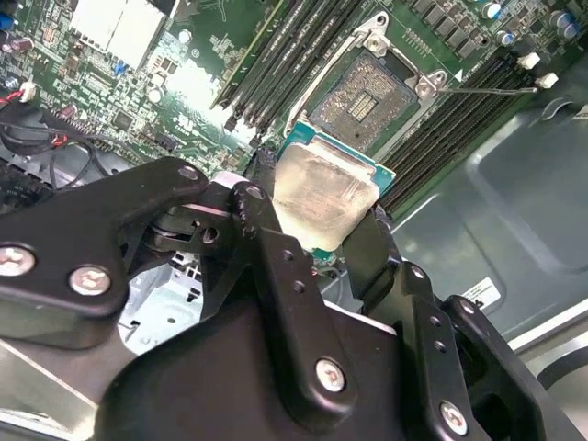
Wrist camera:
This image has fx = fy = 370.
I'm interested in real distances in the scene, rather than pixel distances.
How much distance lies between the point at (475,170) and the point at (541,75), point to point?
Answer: 7.2 centimeters.
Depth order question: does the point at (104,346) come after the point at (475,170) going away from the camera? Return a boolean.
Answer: False
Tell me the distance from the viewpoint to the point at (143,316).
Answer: 26.4 centimeters.
